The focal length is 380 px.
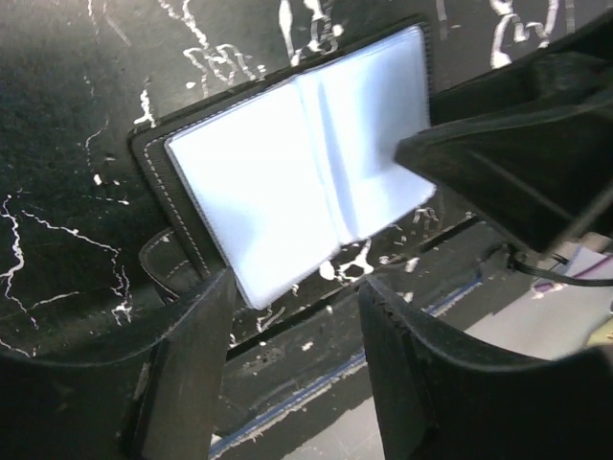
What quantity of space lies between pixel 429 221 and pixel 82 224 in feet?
0.686

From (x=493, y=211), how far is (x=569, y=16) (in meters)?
0.187

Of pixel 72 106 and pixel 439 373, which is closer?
pixel 439 373

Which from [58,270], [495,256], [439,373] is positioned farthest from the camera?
[495,256]

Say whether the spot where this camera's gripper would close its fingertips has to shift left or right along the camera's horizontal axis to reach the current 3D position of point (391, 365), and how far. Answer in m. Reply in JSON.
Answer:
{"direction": "right", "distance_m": 0.026}

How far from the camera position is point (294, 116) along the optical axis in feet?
0.543

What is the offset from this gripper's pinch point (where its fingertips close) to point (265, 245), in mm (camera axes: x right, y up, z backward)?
(-15, 13, -34)

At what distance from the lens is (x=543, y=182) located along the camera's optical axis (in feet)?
0.484

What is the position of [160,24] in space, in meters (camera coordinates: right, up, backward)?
(-0.049, 0.074, -0.132)

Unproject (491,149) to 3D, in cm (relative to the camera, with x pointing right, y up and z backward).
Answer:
(7.9, 3.4, -15.3)

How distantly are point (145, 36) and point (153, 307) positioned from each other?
113 mm

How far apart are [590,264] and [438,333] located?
0.475 m

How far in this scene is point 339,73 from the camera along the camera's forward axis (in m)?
0.168

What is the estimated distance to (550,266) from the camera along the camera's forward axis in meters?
0.387

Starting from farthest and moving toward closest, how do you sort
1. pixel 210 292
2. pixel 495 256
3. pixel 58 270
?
pixel 495 256 > pixel 58 270 > pixel 210 292

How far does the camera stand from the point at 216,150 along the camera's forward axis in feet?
0.501

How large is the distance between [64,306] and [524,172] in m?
0.195

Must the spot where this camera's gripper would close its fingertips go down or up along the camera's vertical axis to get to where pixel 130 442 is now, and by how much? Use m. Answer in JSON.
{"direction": "down", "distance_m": 0.019}

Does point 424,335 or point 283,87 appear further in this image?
point 283,87

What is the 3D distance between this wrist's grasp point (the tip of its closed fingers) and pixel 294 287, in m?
0.070

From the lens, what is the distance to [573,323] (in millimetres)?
537

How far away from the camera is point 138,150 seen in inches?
5.67

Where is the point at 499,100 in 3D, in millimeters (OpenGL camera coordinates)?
(97, 65, -181)

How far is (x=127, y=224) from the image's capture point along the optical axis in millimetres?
153

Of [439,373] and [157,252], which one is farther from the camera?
[157,252]

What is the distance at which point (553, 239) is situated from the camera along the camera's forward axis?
0.151 metres

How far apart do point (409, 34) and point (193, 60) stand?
106 millimetres
